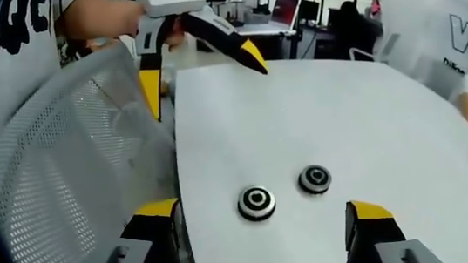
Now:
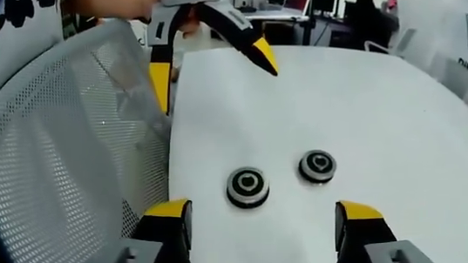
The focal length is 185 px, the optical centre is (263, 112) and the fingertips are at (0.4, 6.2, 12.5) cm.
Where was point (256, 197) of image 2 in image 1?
[264, 211]
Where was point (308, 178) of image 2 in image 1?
[307, 190]
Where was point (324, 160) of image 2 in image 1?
[321, 174]
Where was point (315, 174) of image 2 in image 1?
[313, 186]
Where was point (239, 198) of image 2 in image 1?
[250, 212]
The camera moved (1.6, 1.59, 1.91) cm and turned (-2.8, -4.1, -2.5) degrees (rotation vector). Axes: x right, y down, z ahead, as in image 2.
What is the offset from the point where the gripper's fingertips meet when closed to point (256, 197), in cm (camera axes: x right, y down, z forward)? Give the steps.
In image 1: (264, 211)
Lens distortion: large, but it mostly cancels out here
Without the rotation = (264, 211) rotated by (2.8, 4.1, 2.5) degrees = (273, 200)
Parallax in x = 273 - 256 = 17 px
Pixels from centre = 273 - 263 = 10 px
Depth = (focal length * move right - pixels from centre * move ahead) / parallax = (185 * 1.6 - 10 * 1.91) / 17 = (296 - 19.1) / 17 = 276.9 / 17 = 16.3 cm
Right of the camera ~ -0.7 cm
Down from the camera ~ 8.2 cm
From the fingertips = (right, down, depth) - fingertips = (-0.7, 8.2, 16.3) - (0.4, 6.2, 12.5) = (-1.1, 2.0, 3.8) cm
Between the fingers? no
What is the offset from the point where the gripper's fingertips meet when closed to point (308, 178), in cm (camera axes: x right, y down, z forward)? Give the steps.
In image 1: (307, 190)
Lens distortion: small
Without the rotation = (307, 190) rotated by (2.8, 4.1, 2.5) degrees = (317, 183)
Parallax in x = 317 - 308 = 9 px, too small to triangulate
Estimated depth ~ 19.1 cm
Right of the camera ~ 4.9 cm
Down from the camera ~ 7.3 cm
From the fingertips = (right, down, depth) - fingertips = (4.9, 7.3, 19.1) - (0.4, 6.2, 12.5) = (4.5, 1.1, 6.6) cm
Between the fingers? no
